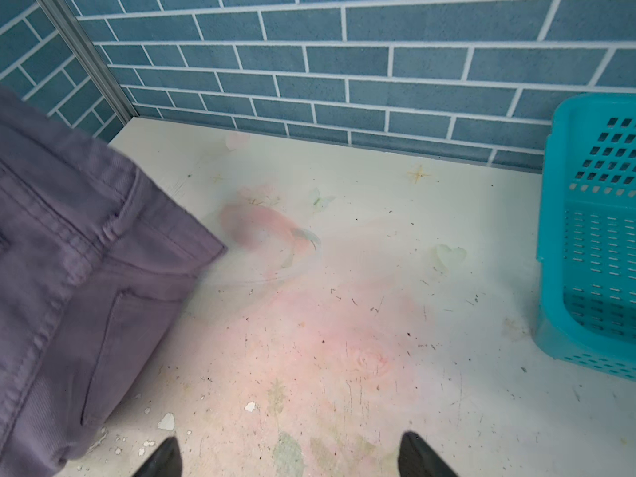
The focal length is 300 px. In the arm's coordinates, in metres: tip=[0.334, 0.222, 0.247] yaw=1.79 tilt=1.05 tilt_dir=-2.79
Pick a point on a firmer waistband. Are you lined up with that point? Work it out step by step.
Firmer waistband: at (167, 216)
Where the gripper would land if lowered straight down: (339, 469)
Error right in the image: about -0.142 m
Error up in the image: about 0.205 m
Image right, in the arm's axes = (cos(yaw), sin(yaw)) = (cos(1.79), sin(1.79)) = (-0.217, 0.976)
Image up, in the arm's axes = (-sin(yaw), cos(yaw)) = (-0.976, -0.217)
Move = error right * image right + error up * image up = -0.142 * (-0.217, 0.976) + 0.205 * (-0.976, -0.217) = (-0.169, -0.183) m
Target = tip + move = (0.334, 0.222) + (-0.169, -0.183) = (0.165, 0.039) m
Length of the move = sqrt((-0.169)^2 + (-0.183)^2) = 0.249 m
Lined up (within 0.02 m)? 0.249 >= 0.02, so no
